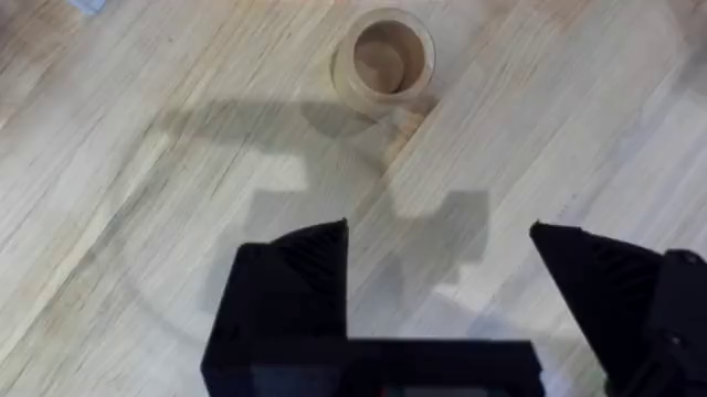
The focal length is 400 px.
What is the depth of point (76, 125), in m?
0.281
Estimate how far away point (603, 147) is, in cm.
33.1
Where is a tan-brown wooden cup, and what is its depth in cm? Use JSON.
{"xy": [383, 56], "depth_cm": 29.2}
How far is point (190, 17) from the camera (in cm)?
28.2
